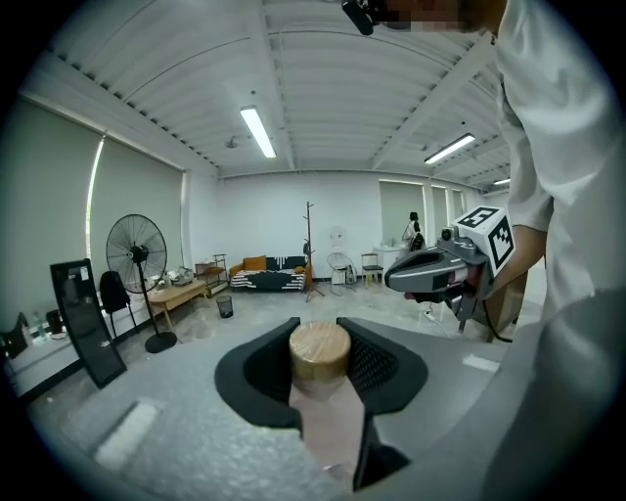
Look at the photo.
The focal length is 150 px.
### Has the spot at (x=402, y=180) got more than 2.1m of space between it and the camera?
yes

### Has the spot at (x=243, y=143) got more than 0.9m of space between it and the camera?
yes

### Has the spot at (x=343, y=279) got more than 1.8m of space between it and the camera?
yes

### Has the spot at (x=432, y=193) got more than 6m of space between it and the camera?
no

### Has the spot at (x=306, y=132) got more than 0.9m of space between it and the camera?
yes

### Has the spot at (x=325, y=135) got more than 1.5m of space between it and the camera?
yes

